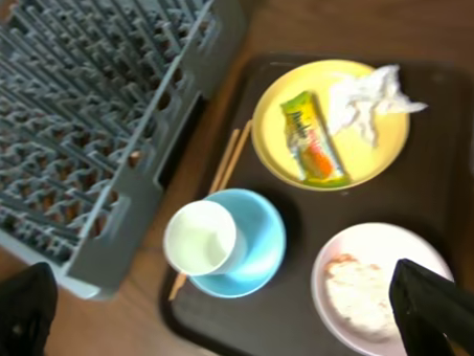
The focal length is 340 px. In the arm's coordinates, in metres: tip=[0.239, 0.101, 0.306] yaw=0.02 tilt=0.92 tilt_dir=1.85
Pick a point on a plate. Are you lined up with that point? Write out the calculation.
Plate: at (367, 160)
Going straight down, the gripper lands at: (307, 318)
Error right in the picture ~ 0.086 m
Error up in the picture ~ 0.171 m
Picture right, in the arm's axes = (cos(yaw), sin(yaw)) = (cos(0.02), sin(0.02)) = (1.000, 0.020)
Picture up, in the arm's axes = (-sin(yaw), cos(yaw)) = (-0.020, 1.000)
Move = error right * picture right + error up * picture up = 0.086 * (1.000, 0.020) + 0.171 * (-0.020, 1.000) = (0.083, 0.173) m
Target = tip + move = (0.239, 0.101) + (0.083, 0.173) = (0.322, 0.274) m
Length of the move = sqrt(0.083**2 + 0.173**2) = 0.192 m
Lined up (within 0.02 m)? 0.192 >= 0.02, so no
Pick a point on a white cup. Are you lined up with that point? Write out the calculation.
White cup: at (204, 239)
Going straight down, the gripper lands at: (307, 318)
Error right in the picture ~ -0.089 m
Error up in the picture ~ 0.072 m
Picture right, in the arm's axes = (cos(yaw), sin(yaw)) = (cos(0.02), sin(0.02)) = (1.000, 0.020)
Picture up, in the arm's axes = (-sin(yaw), cos(yaw)) = (-0.020, 1.000)
Move = error right * picture right + error up * picture up = -0.089 * (1.000, 0.020) + 0.072 * (-0.020, 1.000) = (-0.090, 0.070) m
Target = tip + move = (0.239, 0.101) + (-0.090, 0.070) = (0.149, 0.171) m
Length of the move = sqrt((-0.090)**2 + 0.070**2) = 0.114 m
Lined up (within 0.02 m)? 0.114 >= 0.02, so no
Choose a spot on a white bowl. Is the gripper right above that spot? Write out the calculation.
White bowl: at (379, 242)
Going straight down, the gripper lands at: (307, 318)
Error right in the picture ~ 0.078 m
Error up in the picture ~ 0.068 m
Picture right, in the arm's axes = (cos(yaw), sin(yaw)) = (cos(0.02), sin(0.02)) = (1.000, 0.020)
Picture up, in the arm's axes = (-sin(yaw), cos(yaw)) = (-0.020, 1.000)
Move = error right * picture right + error up * picture up = 0.078 * (1.000, 0.020) + 0.068 * (-0.020, 1.000) = (0.077, 0.070) m
Target = tip + move = (0.239, 0.101) + (0.077, 0.070) = (0.316, 0.171) m
Length of the move = sqrt(0.077**2 + 0.070**2) = 0.104 m
Lined up (within 0.02 m)? 0.104 >= 0.02, so no
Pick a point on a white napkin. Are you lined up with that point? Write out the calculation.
White napkin: at (369, 93)
Going straight down, the gripper lands at: (307, 318)
Error right in the picture ~ 0.099 m
Error up in the picture ~ 0.243 m
Picture right, in the arm's axes = (cos(yaw), sin(yaw)) = (cos(0.02), sin(0.02)) = (1.000, 0.020)
Picture up, in the arm's axes = (-sin(yaw), cos(yaw)) = (-0.020, 1.000)
Move = error right * picture right + error up * picture up = 0.099 * (1.000, 0.020) + 0.243 * (-0.020, 1.000) = (0.094, 0.245) m
Target = tip + move = (0.239, 0.101) + (0.094, 0.245) = (0.333, 0.346) m
Length of the move = sqrt(0.094**2 + 0.245**2) = 0.262 m
Lined up (within 0.02 m)? 0.262 >= 0.02, so no
